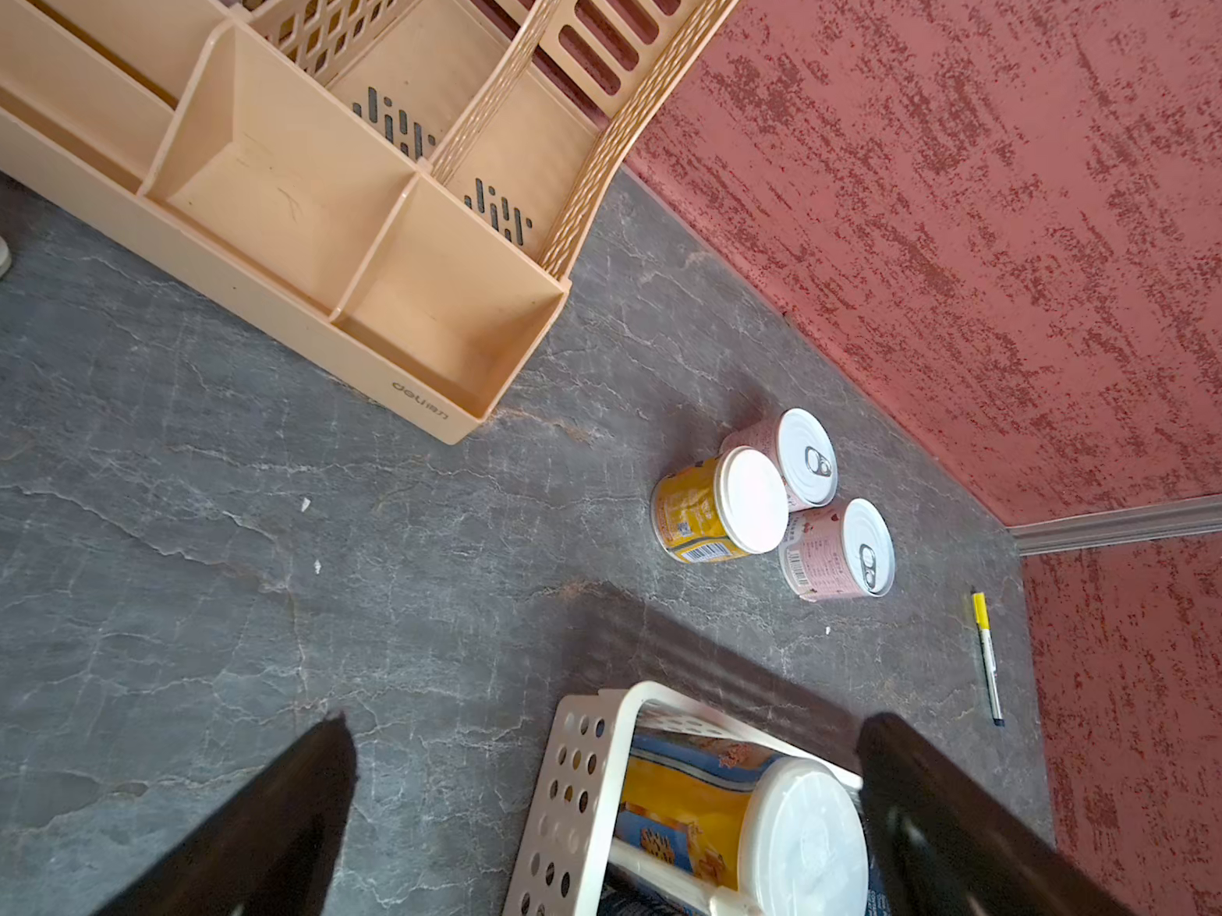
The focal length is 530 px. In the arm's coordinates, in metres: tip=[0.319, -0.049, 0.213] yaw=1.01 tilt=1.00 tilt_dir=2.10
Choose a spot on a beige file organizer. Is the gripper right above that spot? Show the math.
Beige file organizer: at (359, 173)
Where the gripper would land: (352, 694)
Gap right in the image ~ -0.048 m
Gap up in the image ~ 0.208 m
Image right, in the arm's axes = (cos(yaw), sin(yaw)) = (cos(1.01), sin(1.01)) = (0.532, 0.847)
Image up, in the arm's axes = (-sin(yaw), cos(yaw)) = (-0.847, 0.532)
Move = gap right * image right + gap up * image up = -0.048 * (0.532, 0.847) + 0.208 * (-0.847, 0.532) = (-0.202, 0.070) m
Target = tip + move = (0.319, -0.049) + (-0.202, 0.070) = (0.117, 0.021) m
Length of the move = sqrt((-0.202)**2 + 0.070**2) = 0.214 m
Lined up (within 0.02 m)? 0.214 >= 0.02, so no
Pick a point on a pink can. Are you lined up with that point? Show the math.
Pink can: at (837, 557)
Where the gripper would land: (352, 694)
Gap right in the image ~ 0.335 m
Gap up in the image ~ 0.087 m
Image right, in the arm's axes = (cos(yaw), sin(yaw)) = (cos(1.01), sin(1.01)) = (0.532, 0.847)
Image up, in the arm's axes = (-sin(yaw), cos(yaw)) = (-0.847, 0.532)
Move = gap right * image right + gap up * image up = 0.335 * (0.532, 0.847) + 0.087 * (-0.847, 0.532) = (0.105, 0.330) m
Target = tip + move = (0.319, -0.049) + (0.105, 0.330) = (0.424, 0.281) m
Length of the move = sqrt(0.105**2 + 0.330**2) = 0.346 m
Lined up (within 0.02 m)? 0.346 >= 0.02, so no
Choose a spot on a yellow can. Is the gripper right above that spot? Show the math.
Yellow can: at (717, 504)
Where the gripper would land: (352, 694)
Gap right in the image ~ 0.186 m
Gap up in the image ~ 0.101 m
Image right, in the arm's axes = (cos(yaw), sin(yaw)) = (cos(1.01), sin(1.01)) = (0.532, 0.847)
Image up, in the arm's axes = (-sin(yaw), cos(yaw)) = (-0.847, 0.532)
Move = gap right * image right + gap up * image up = 0.186 * (0.532, 0.847) + 0.101 * (-0.847, 0.532) = (0.013, 0.211) m
Target = tip + move = (0.319, -0.049) + (0.013, 0.211) = (0.332, 0.162) m
Length of the move = sqrt(0.013**2 + 0.211**2) = 0.211 m
Lined up (within 0.02 m)? 0.211 >= 0.02, so no
